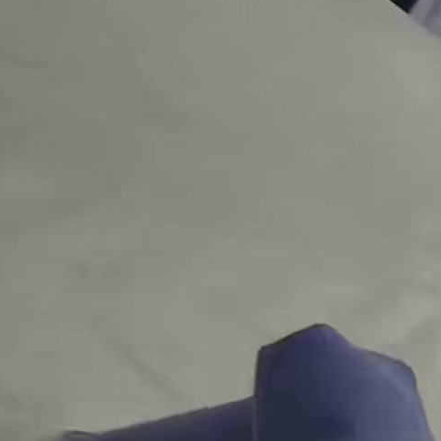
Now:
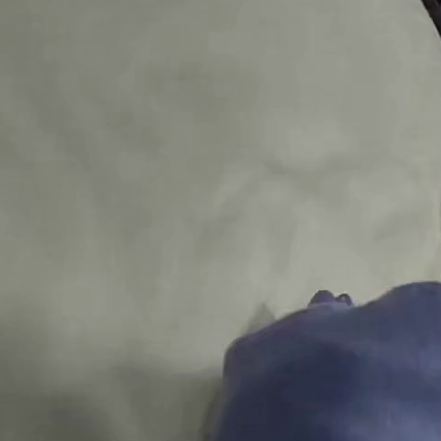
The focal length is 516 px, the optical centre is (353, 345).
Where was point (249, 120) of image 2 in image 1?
[259, 317]
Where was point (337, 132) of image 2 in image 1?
[346, 292]
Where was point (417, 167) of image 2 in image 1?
out of view
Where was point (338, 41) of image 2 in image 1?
[356, 204]
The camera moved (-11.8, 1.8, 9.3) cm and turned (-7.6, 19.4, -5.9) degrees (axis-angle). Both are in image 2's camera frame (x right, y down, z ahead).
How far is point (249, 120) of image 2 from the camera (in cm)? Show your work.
In image 1: (259, 317)
Lens distortion: too large to triangulate
Depth by eye ≈ 18.6 cm
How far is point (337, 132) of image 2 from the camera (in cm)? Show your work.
In image 1: (346, 292)
Lens distortion: too large to triangulate
Depth by eye ≈ 26.7 cm
